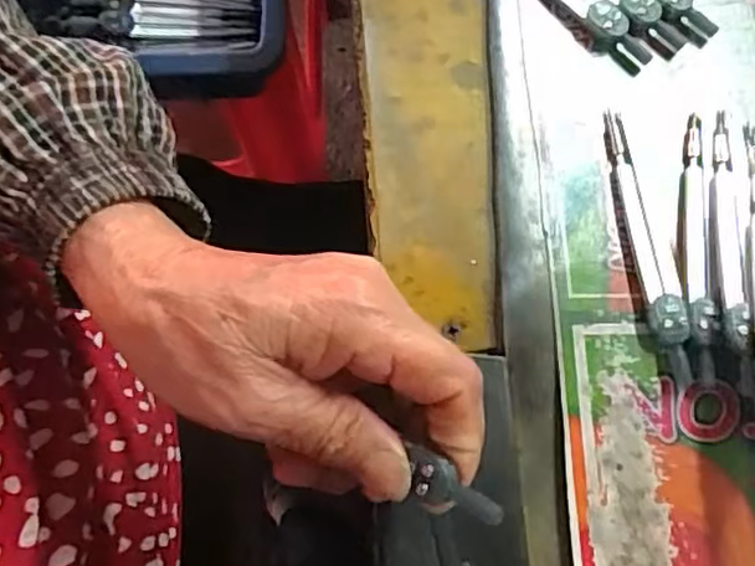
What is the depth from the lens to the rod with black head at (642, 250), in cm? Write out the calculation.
Opposite edges: (606, 113), (688, 387)
Actual span parallel to the image plane ≈ 11.4 cm
Span in the image = √((688 - 606)² + (387 - 113)²) = 286 px
Focal length ≈ 740 px
Distance = focal length × actual span / span in the image = 740 × 11.4 / 286 = 29.5 cm
